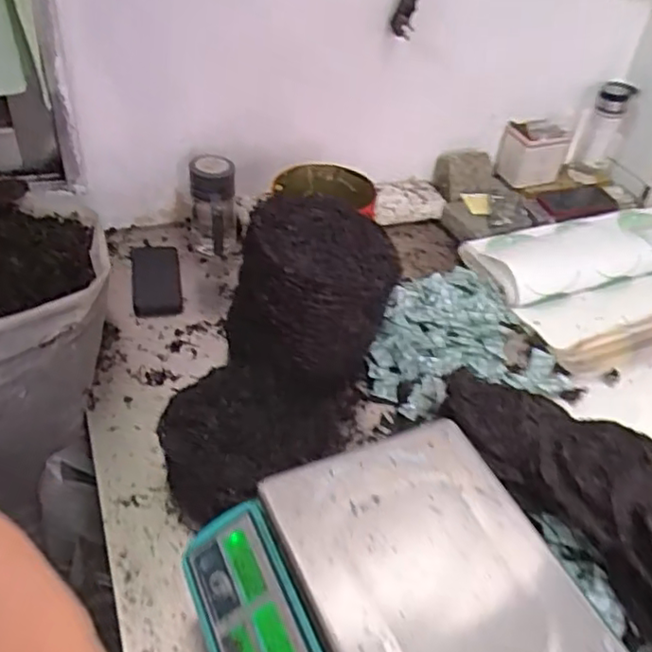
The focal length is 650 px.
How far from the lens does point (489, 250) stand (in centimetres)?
114.6

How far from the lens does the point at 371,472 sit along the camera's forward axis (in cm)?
64.0

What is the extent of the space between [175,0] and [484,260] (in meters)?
0.62

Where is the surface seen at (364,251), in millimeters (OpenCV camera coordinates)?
(51, -96, 843)

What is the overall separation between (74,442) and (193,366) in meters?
0.19

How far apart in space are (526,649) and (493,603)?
4.6 cm

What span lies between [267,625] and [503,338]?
62.3 centimetres

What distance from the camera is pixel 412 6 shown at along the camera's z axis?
1073mm

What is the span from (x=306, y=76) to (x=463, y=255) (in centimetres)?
46.1

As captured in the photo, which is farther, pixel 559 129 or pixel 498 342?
pixel 559 129

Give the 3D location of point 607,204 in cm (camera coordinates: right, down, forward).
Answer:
(56.9, -24.4, 129.4)

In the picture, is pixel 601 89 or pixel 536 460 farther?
pixel 601 89

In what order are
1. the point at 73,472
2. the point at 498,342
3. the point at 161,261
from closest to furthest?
the point at 73,472 → the point at 498,342 → the point at 161,261

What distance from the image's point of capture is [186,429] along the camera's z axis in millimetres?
777

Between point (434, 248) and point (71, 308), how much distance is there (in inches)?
26.29

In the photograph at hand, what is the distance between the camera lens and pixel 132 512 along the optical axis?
76.8 centimetres

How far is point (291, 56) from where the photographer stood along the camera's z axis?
124.0 cm

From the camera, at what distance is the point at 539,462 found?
29.60 inches

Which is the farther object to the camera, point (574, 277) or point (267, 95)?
point (267, 95)

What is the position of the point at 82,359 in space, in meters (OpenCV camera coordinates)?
(-0.331, 0.047, 0.904)

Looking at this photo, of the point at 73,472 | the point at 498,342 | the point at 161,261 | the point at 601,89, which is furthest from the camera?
the point at 601,89

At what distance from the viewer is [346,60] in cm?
119.9

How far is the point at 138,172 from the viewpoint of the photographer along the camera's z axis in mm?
1146
